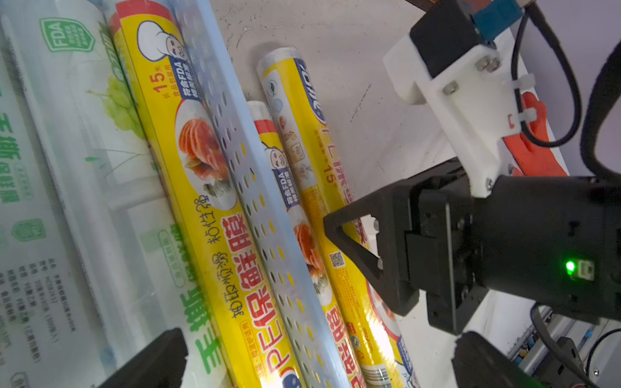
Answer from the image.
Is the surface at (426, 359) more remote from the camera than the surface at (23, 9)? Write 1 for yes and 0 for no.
1
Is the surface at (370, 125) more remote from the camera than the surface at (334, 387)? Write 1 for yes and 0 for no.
1
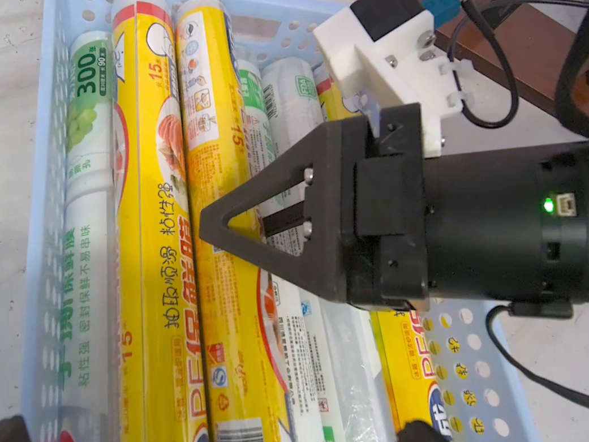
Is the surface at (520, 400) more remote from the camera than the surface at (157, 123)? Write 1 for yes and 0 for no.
1
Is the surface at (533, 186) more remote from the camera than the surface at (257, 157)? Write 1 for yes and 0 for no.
0
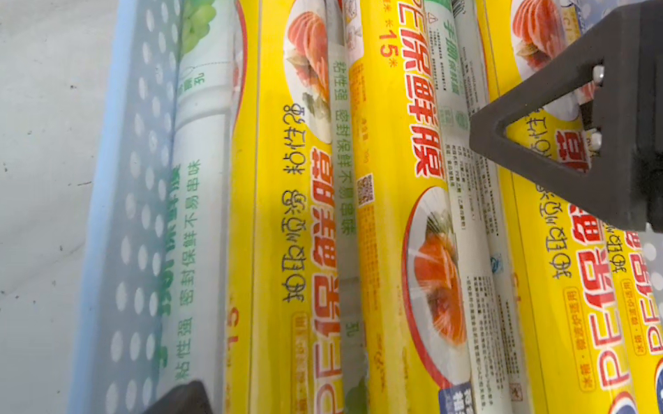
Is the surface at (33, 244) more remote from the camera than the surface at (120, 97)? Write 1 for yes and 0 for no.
1
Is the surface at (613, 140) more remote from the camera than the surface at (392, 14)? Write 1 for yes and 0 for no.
0
